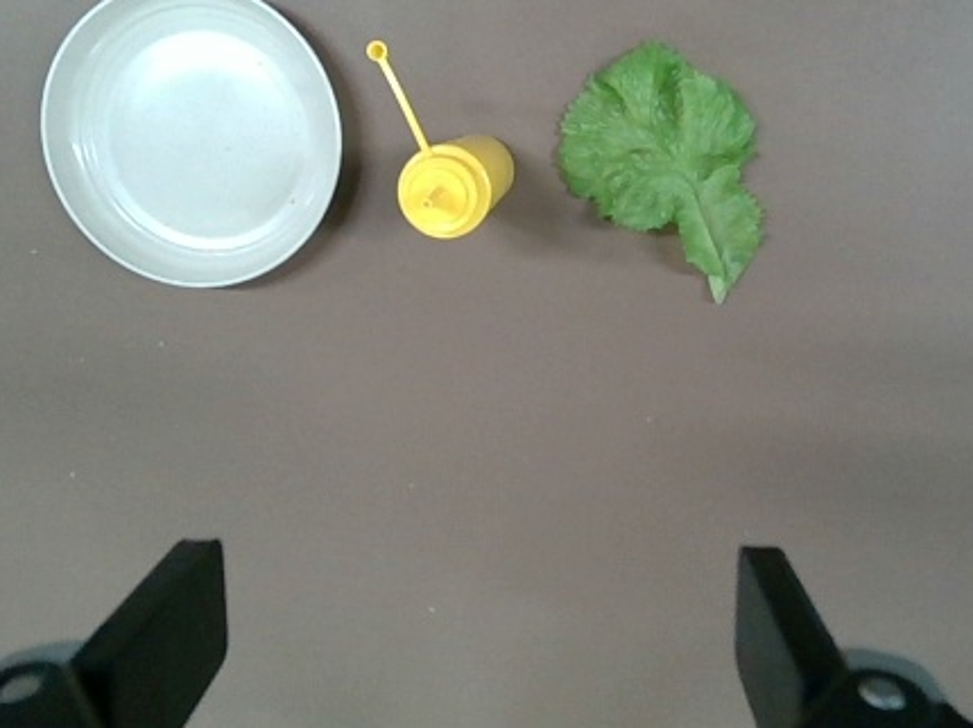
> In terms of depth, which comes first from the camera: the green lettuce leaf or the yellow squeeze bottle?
The yellow squeeze bottle.
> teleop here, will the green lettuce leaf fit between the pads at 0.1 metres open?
No.
